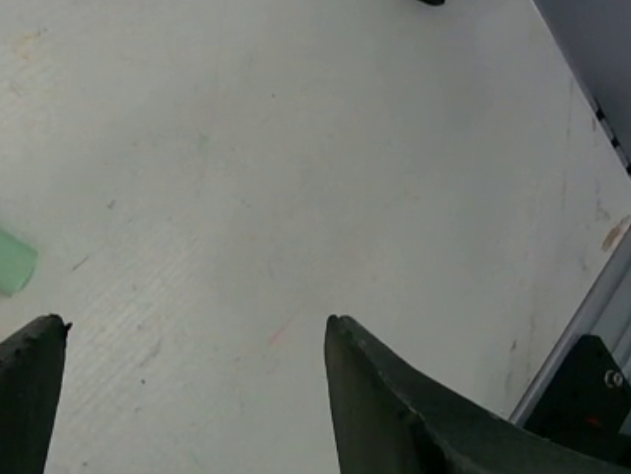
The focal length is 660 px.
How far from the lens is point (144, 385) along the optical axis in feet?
1.059

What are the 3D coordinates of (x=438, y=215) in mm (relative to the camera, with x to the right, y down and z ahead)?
(81, -14, 448)

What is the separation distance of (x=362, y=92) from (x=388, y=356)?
318mm

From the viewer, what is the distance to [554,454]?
0.080 m

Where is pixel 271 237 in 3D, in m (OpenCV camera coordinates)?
(-0.025, 0.000, 0.371)

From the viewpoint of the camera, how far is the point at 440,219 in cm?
44.9

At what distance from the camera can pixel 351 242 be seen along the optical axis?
15.91 inches

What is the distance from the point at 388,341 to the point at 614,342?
0.735 ft

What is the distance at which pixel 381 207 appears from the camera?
420 mm

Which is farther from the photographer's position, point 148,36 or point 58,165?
point 148,36

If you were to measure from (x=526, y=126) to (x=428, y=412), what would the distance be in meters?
0.451

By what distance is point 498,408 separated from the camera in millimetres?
469

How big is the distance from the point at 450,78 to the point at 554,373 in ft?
0.741

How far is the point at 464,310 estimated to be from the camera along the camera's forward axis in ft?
1.497

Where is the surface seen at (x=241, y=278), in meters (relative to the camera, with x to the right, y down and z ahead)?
(-0.041, 0.022, 0.358)

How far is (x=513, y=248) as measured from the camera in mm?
489

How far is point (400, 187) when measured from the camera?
0.429 meters

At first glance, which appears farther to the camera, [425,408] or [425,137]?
[425,137]

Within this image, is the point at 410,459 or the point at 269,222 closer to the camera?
the point at 410,459

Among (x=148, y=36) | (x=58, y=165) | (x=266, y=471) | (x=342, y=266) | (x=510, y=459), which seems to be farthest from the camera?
(x=342, y=266)

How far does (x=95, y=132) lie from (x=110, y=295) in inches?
3.17

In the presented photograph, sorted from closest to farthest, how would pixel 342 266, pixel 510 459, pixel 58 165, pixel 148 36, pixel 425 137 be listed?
pixel 510 459 → pixel 58 165 → pixel 148 36 → pixel 342 266 → pixel 425 137

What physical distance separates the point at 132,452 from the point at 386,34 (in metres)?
0.296
